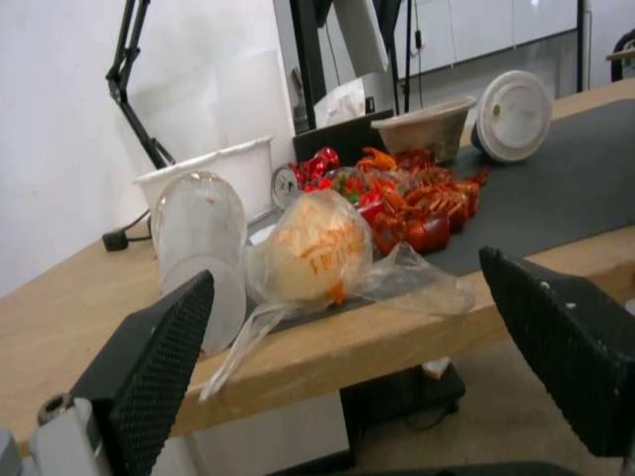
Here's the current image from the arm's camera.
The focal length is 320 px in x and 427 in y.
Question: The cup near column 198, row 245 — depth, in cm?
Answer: approx. 21.1 centimetres

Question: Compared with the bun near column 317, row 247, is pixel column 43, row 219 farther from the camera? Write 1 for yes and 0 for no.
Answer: 1

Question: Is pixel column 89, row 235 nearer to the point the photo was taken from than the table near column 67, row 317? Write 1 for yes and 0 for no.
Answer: 0

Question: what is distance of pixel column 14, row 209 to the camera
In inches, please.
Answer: approx. 31.1 inches

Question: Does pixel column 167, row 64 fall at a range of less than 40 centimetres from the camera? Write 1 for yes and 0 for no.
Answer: 0

